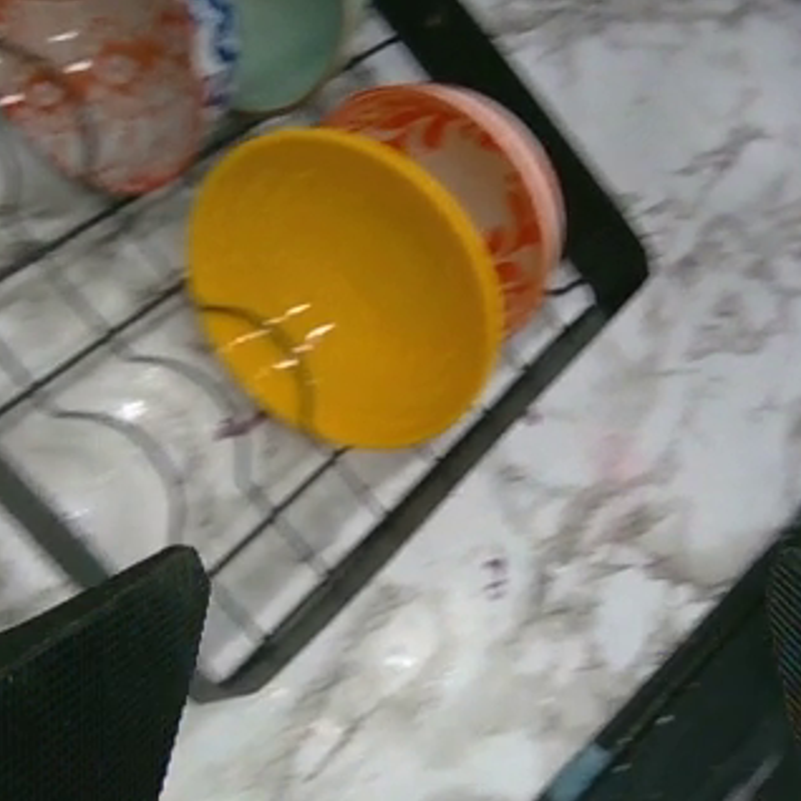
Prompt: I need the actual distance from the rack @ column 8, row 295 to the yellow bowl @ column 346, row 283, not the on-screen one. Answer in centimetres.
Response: 12.5 cm

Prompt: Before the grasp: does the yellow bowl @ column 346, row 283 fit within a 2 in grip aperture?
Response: nope

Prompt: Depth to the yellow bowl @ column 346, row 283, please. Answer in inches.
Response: 14.7 in

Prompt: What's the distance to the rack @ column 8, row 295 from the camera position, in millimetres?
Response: 364 mm

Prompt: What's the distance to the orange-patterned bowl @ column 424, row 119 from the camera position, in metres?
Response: 0.365 m

